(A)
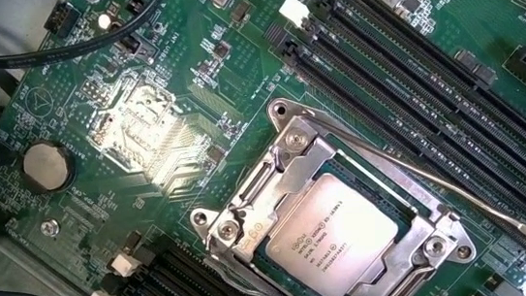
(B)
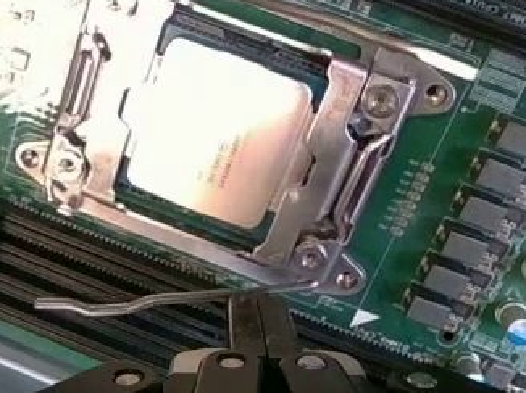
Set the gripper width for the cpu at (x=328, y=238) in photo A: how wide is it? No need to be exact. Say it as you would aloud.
thirty-eight millimetres
